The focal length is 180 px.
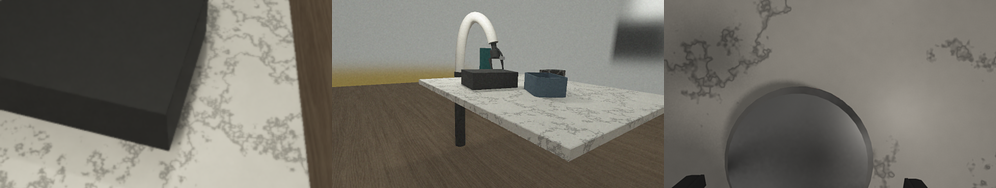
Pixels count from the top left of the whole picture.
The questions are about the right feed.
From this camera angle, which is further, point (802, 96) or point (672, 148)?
point (672, 148)

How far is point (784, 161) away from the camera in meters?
0.10

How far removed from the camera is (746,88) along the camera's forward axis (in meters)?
0.13

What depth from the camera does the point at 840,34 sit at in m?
0.13

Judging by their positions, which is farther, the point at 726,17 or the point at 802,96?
the point at 726,17

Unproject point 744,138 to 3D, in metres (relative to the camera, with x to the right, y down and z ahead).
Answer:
(-0.047, 0.024, 0.098)

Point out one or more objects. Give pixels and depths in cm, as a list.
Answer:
- can (798, 143): 9.8 cm

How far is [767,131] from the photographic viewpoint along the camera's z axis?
0.10 m

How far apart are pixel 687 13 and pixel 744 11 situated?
0.138ft

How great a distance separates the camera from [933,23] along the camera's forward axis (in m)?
0.13

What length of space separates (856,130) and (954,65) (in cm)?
9.4

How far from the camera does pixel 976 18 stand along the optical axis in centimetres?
13.2

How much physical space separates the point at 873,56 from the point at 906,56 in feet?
0.08

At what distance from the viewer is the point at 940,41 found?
0.434ft

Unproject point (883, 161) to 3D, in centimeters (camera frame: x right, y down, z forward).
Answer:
(4.0, 5.0, 13.4)

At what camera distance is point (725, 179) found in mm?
134

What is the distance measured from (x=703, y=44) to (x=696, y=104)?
4.4cm
